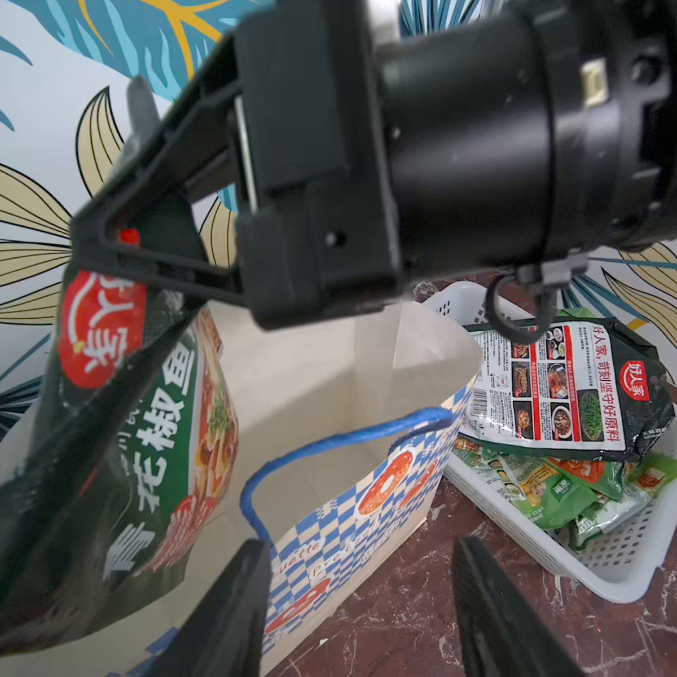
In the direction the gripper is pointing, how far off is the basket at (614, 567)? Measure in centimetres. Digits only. 16.5
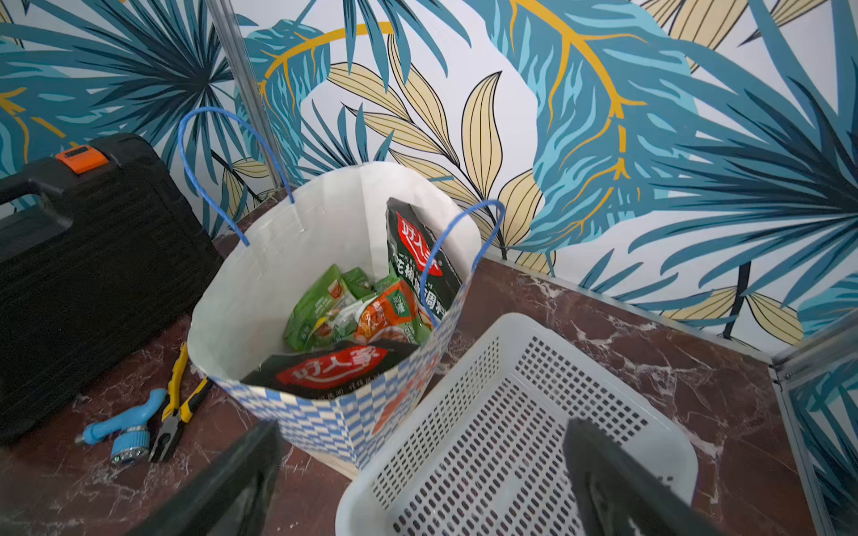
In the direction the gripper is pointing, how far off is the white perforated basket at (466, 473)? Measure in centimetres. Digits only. 19.0
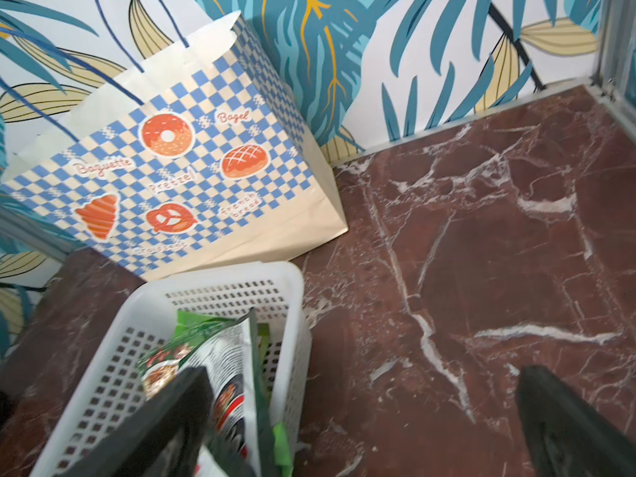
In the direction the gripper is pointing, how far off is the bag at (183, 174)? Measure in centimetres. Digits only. 27.3
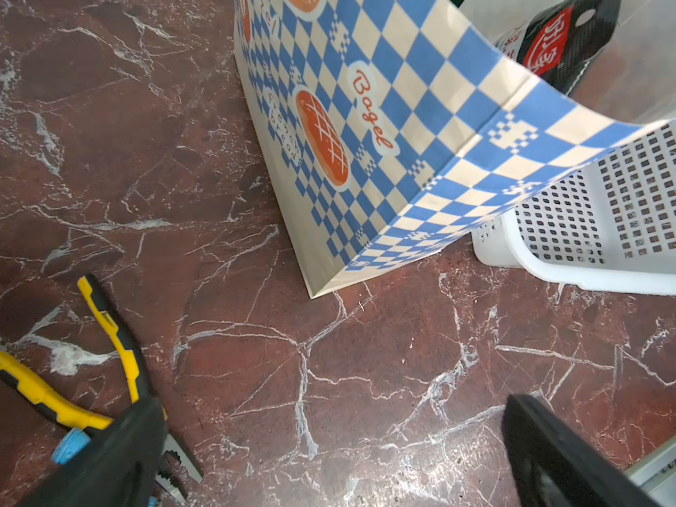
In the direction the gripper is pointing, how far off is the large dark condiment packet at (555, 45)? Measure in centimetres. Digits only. 13.0
